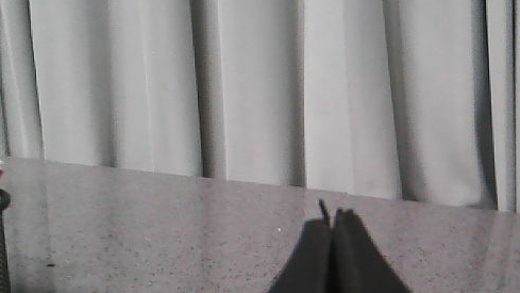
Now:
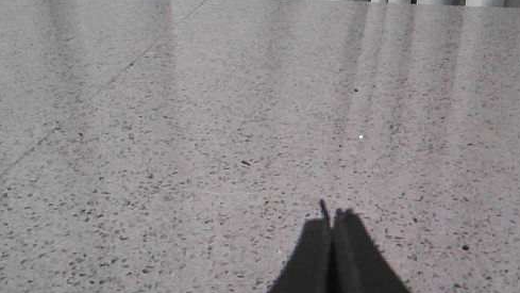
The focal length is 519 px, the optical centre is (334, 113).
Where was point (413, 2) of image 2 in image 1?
out of view
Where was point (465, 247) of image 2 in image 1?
out of view
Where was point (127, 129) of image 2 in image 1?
out of view
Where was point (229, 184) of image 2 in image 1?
out of view
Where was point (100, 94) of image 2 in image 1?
out of view
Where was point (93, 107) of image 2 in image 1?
out of view
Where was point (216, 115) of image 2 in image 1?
out of view
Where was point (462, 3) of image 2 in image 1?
out of view
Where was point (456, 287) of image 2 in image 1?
out of view
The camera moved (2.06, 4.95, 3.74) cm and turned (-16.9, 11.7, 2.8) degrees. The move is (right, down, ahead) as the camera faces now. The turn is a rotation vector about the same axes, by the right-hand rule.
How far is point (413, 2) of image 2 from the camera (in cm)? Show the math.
Same point in image 1: out of view, so can't triangulate
Estimated depth ≈ 62.8 cm
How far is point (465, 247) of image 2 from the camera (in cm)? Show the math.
Same point in image 1: out of view, so can't triangulate
Estimated depth ≈ 23.5 cm
